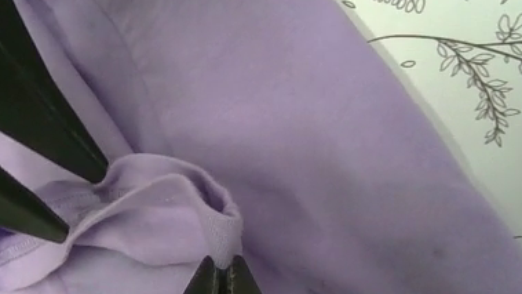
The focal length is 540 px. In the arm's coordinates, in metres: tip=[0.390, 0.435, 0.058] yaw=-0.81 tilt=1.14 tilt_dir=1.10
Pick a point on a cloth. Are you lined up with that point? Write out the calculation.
Cloth: at (196, 50)
Going straight down, the gripper lands at: (278, 269)
Error right in the picture ≈ -0.033 m
Error up in the picture ≈ 0.081 m
Picture right, in the arm's axes = (cos(yaw), sin(yaw)) = (cos(-0.81), sin(-0.81)) = (0.689, -0.724)
Picture up, in the arm's axes = (-sin(yaw), cos(yaw)) = (0.724, 0.689)
Move = error right × picture right + error up × picture up = -0.033 × (0.689, -0.724) + 0.081 × (0.724, 0.689) = (0.036, 0.080) m
New position = tip + move = (0.390, 0.435) + (0.036, 0.080) = (0.426, 0.515) m
Length of the move = √(0.036² + 0.080²) = 0.088 m
Lined up (within 0.02 m)? 0.088 ≥ 0.02, so no
